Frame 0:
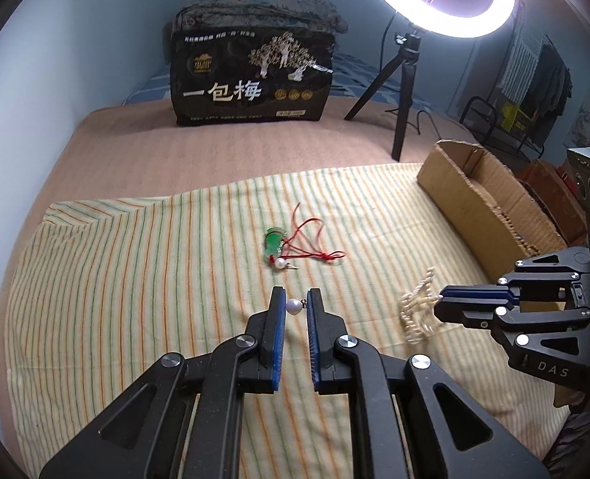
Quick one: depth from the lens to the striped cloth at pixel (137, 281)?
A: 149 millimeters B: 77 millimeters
A: 149 millimeters
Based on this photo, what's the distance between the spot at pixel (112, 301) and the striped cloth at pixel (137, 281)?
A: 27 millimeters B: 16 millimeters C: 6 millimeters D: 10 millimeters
A: 27 millimeters
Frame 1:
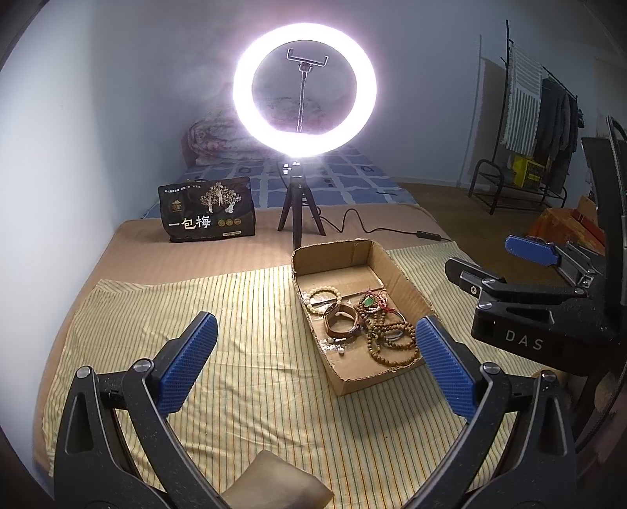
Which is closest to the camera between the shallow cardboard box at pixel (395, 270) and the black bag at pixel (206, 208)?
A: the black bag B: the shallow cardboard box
B: the shallow cardboard box
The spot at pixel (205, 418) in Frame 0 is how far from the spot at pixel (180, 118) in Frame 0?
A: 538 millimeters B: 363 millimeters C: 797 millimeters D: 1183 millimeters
B: 363 millimeters
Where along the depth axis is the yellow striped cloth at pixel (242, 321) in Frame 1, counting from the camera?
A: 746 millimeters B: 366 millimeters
B: 366 millimeters
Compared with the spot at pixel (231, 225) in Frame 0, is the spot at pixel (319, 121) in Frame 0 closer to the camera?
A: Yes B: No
B: No
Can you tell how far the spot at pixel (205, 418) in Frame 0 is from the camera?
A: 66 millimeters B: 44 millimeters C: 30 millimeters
B: 44 millimeters
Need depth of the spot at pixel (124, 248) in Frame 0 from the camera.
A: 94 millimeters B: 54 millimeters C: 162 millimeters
C: 162 millimeters
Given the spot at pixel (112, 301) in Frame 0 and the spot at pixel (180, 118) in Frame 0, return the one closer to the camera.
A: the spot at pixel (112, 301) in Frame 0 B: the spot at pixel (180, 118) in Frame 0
A: the spot at pixel (112, 301) in Frame 0
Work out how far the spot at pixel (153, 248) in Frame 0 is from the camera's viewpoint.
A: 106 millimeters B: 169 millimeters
B: 169 millimeters
